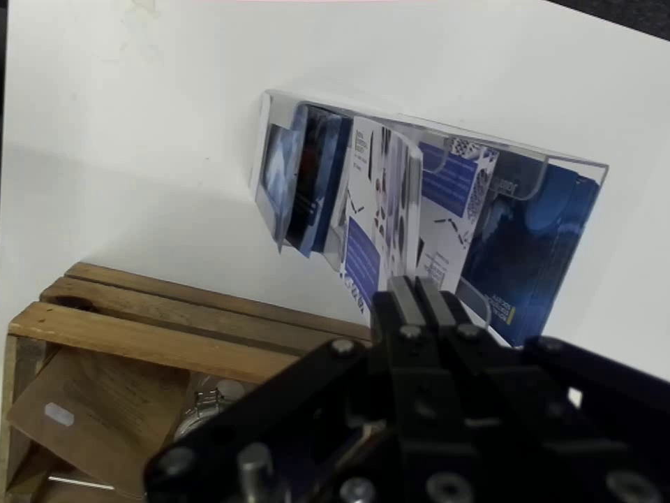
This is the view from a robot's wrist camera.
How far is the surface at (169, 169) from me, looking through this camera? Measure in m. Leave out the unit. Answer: 0.489
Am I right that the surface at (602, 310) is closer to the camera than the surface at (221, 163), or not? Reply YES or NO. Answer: NO
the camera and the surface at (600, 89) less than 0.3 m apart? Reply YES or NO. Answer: NO
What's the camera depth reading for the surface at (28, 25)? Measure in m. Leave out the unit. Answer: 0.433
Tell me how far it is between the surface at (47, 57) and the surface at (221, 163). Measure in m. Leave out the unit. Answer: 0.186
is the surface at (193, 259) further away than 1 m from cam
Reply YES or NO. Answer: NO
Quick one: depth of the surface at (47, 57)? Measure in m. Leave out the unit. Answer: 0.443
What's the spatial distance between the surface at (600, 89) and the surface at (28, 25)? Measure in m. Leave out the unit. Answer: 0.560
